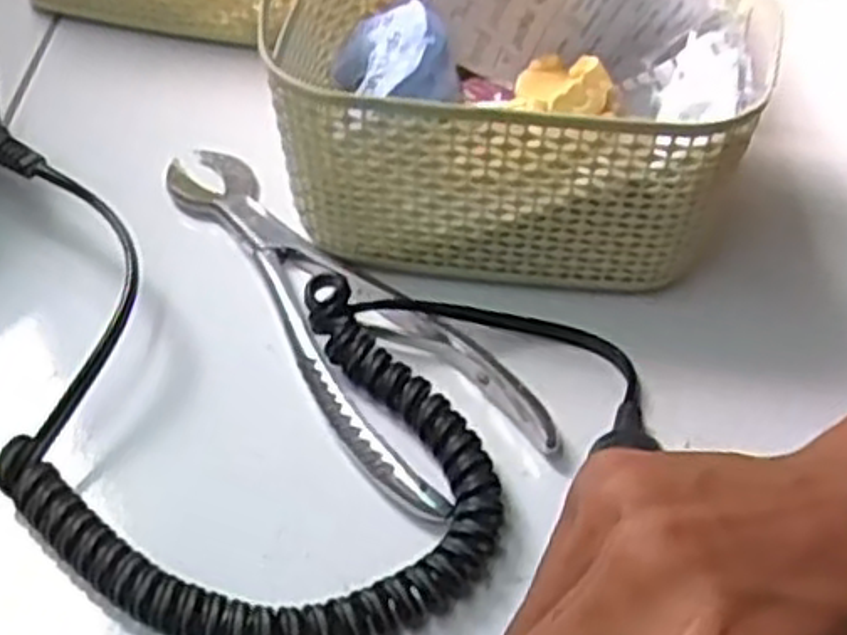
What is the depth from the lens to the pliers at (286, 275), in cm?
37.6
